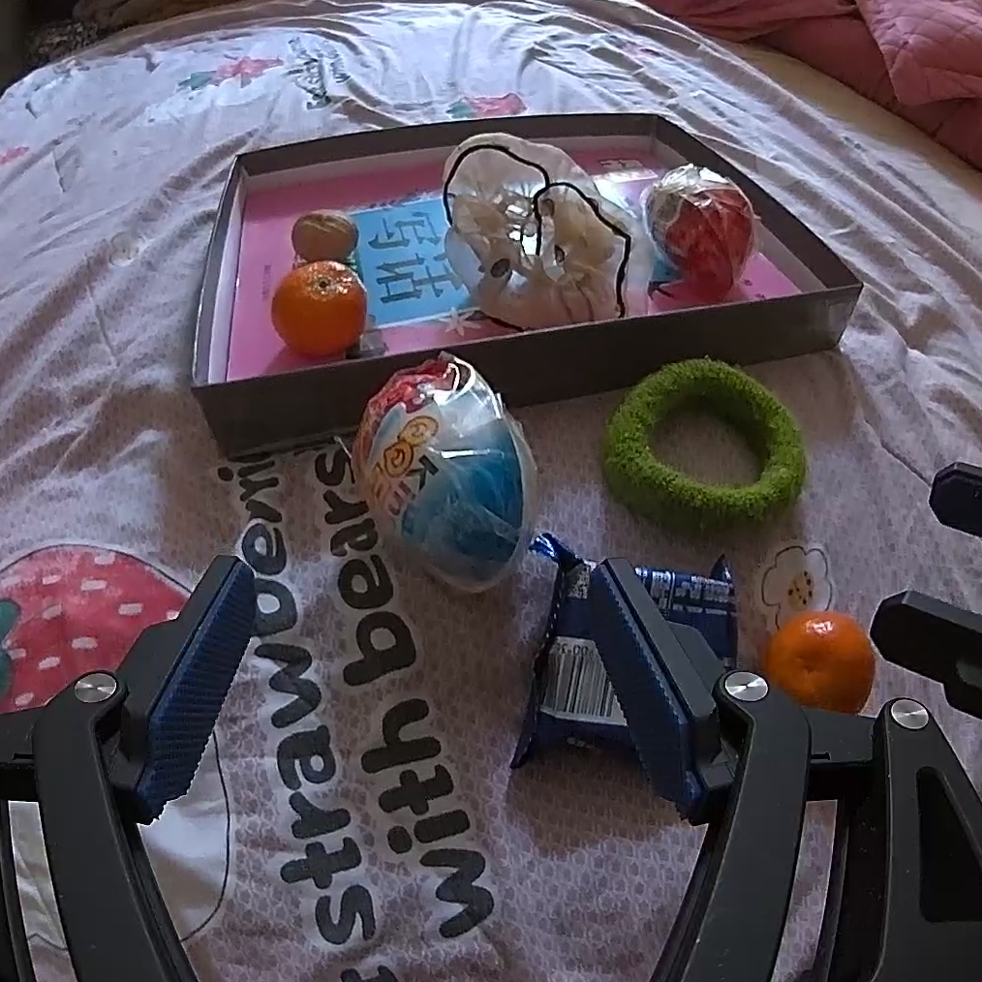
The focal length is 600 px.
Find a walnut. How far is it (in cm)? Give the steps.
Location: (325, 233)
Opposite edges: (290, 235), (358, 237)
Size in the image = √((358 − 290)² + (237 − 235)²) = 68 px
True size ≈ 3.5 cm
Distance from the camera = focal length × true size ÷ size in the image = 600 × 3.5 ÷ 68 = 30.9 cm
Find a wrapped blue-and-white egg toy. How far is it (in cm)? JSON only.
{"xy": [446, 488], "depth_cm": 15.0}
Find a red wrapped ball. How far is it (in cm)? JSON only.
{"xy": [703, 227], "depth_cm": 24.6}
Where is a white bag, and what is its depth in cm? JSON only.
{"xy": [534, 251], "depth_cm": 24.8}
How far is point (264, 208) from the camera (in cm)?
34.9
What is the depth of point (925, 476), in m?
0.191
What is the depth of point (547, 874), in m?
0.120
